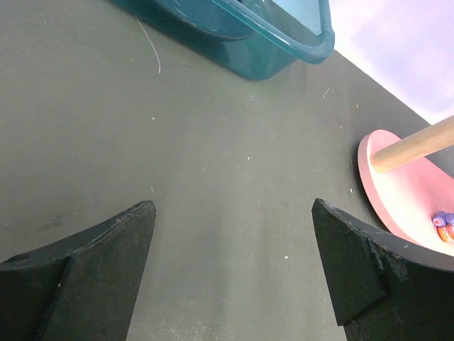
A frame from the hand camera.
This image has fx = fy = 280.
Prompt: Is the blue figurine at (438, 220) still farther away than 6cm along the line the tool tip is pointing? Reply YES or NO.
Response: YES

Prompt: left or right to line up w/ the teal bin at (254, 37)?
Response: right

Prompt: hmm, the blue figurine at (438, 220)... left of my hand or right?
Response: right

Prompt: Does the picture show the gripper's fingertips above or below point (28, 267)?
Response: above

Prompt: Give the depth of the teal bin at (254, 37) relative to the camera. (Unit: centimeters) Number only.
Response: 28.4

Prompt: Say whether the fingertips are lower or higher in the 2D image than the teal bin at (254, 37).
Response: lower

